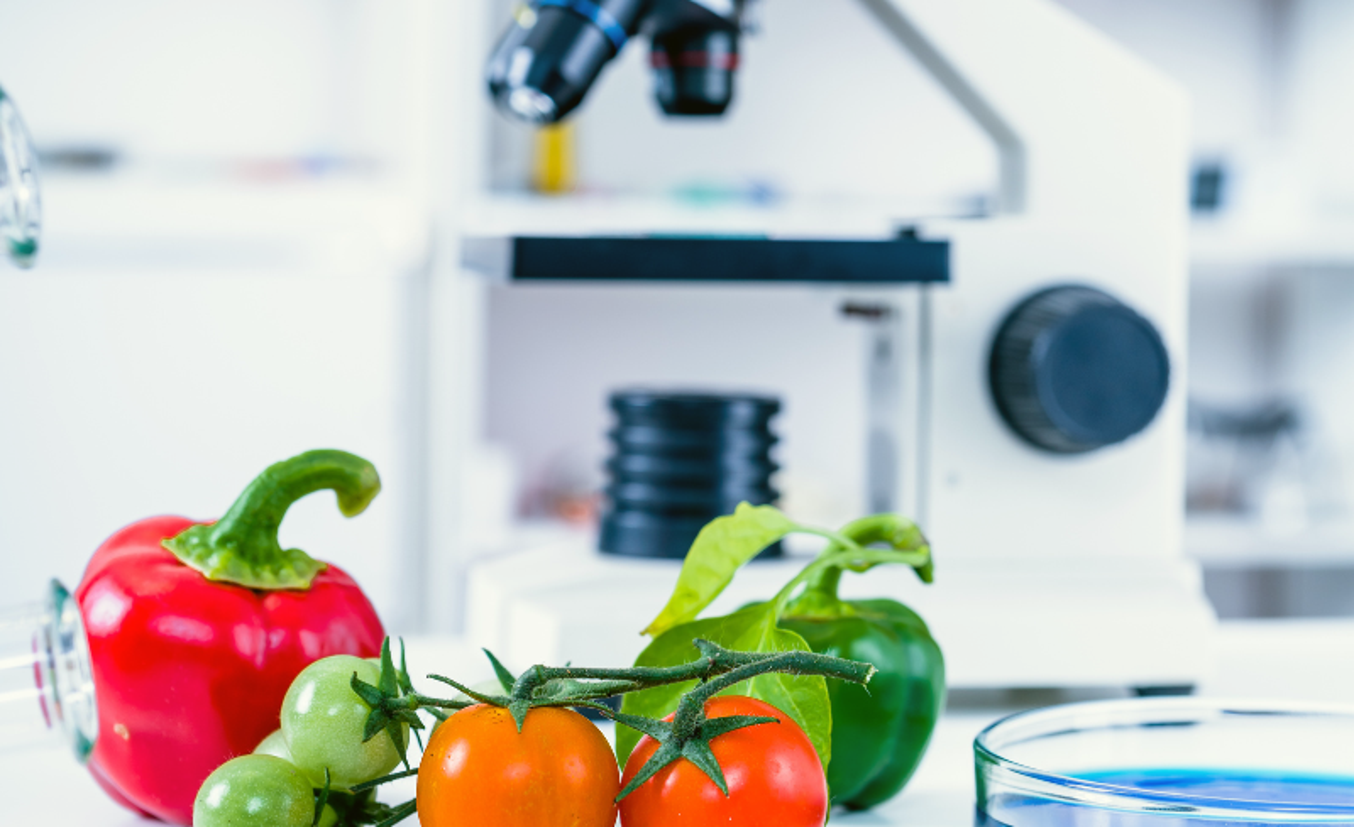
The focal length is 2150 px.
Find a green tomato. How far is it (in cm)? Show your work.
Location: (335, 724)
Edges: (317, 662), (352, 785)
Span in the image = √((352 − 317)² + (785 − 662)²) = 128 px
Physical span ≈ 2.8 cm
Distance from the camera = focal length × physical span / span in the image = 2150 × 2.8 / 128 = 47.0 cm
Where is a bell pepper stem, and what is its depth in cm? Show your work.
Location: (264, 516)
Edges: (198, 570), (368, 462)
Span in the image = √((368 − 198)² + (570 − 462)²) = 201 px
Physical span ≈ 4.8 cm
Distance from the camera = focal length × physical span / span in the image = 2150 × 4.8 / 201 = 51.3 cm
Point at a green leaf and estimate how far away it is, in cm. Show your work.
Location: (760, 687)
Edges: (635, 663), (825, 680)
Span in the image = √((825 − 635)² + (680 − 663)²) = 191 px
Physical span ≈ 4.3 cm
Distance from the camera = focal length × physical span / span in the image = 2150 × 4.3 / 191 = 48.4 cm
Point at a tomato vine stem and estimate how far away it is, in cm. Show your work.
Location: (611, 685)
Edges: (368, 726), (870, 665)
Span in the image = √((870 − 368)² + (726 − 665)²) = 506 px
Physical span ≈ 10.4 cm
Distance from the camera = focal length × physical span / span in the image = 2150 × 10.4 / 506 = 44.2 cm
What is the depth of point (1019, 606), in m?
0.677
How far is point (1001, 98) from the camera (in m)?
0.747
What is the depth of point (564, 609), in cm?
65.3
